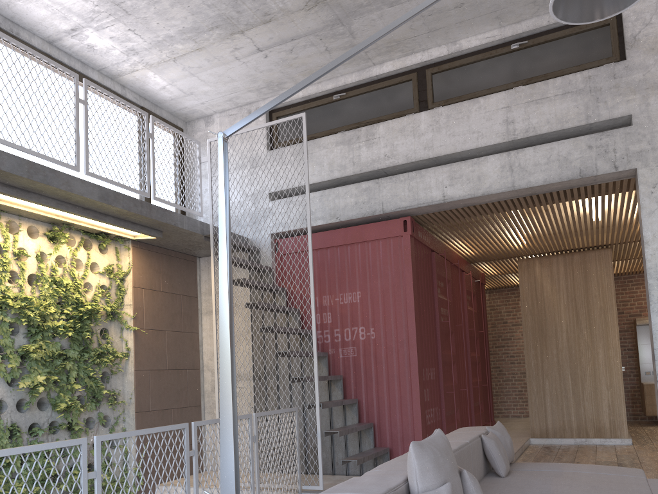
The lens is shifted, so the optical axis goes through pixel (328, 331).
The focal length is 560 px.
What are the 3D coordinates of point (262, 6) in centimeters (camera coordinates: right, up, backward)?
(-68, 334, -577)

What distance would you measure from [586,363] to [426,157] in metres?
4.86

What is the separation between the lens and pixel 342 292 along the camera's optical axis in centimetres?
716

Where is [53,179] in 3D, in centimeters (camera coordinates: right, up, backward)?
(-242, 133, -494)

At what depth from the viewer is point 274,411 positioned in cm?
563

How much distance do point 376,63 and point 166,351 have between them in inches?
176

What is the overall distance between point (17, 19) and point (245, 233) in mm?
3377

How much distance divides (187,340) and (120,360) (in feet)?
3.83

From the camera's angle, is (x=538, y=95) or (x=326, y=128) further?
(x=326, y=128)

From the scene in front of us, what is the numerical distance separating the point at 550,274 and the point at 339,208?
4.48m

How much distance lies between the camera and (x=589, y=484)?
3.99m

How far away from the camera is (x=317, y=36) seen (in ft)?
20.8

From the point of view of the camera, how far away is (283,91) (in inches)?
296

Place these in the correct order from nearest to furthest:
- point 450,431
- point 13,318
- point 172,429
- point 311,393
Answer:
point 172,429 < point 13,318 < point 311,393 < point 450,431

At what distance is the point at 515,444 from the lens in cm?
897

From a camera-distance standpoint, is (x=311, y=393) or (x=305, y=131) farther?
(x=311, y=393)

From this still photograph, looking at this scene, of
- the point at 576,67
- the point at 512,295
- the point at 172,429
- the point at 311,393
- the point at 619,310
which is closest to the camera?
the point at 172,429

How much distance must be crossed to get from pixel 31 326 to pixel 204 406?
271cm

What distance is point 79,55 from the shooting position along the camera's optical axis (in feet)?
21.2

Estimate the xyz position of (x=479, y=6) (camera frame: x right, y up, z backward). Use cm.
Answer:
(159, 343, -595)

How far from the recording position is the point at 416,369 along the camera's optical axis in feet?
21.9

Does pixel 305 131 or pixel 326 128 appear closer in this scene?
pixel 305 131

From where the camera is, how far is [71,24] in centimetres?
592
